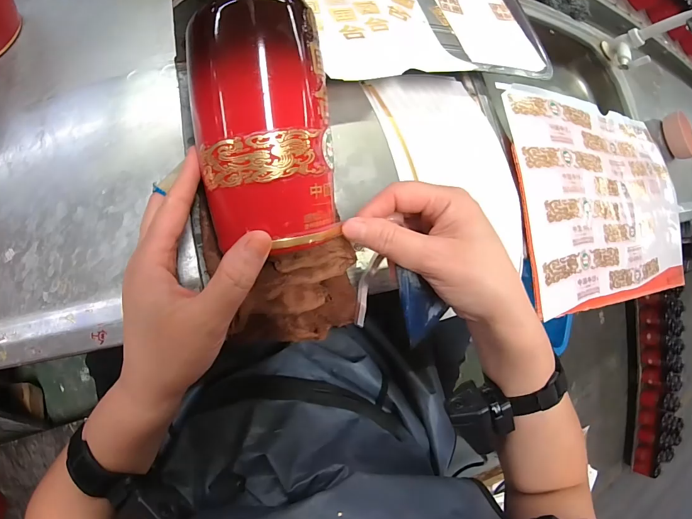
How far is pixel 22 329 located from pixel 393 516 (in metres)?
0.315

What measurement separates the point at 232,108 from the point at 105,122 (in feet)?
0.531

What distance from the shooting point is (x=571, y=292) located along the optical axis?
0.417 meters

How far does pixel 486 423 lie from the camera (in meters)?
0.259

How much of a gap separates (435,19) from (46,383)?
3.592 ft

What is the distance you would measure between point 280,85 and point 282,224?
0.083 m

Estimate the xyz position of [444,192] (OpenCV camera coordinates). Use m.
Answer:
(0.064, -0.044, 0.244)

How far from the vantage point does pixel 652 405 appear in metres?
1.363

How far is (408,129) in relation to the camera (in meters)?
0.367

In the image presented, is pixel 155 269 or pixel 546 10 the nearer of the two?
pixel 155 269

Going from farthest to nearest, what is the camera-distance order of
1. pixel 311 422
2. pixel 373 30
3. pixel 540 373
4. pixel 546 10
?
pixel 546 10, pixel 373 30, pixel 311 422, pixel 540 373

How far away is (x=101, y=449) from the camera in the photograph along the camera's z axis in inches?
7.61

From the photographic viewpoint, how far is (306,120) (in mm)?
217

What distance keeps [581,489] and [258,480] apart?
302mm

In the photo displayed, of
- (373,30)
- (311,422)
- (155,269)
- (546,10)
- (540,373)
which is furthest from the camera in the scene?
(546,10)

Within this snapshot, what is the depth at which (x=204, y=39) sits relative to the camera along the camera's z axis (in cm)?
19.4

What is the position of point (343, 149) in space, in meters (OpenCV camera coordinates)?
(-0.002, -0.102, 0.351)

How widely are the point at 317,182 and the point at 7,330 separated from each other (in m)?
0.280

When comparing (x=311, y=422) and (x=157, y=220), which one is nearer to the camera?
(x=157, y=220)

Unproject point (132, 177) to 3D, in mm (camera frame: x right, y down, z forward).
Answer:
(-173, -70, 279)

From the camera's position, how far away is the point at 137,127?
11.20 inches

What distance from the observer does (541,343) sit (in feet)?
0.798
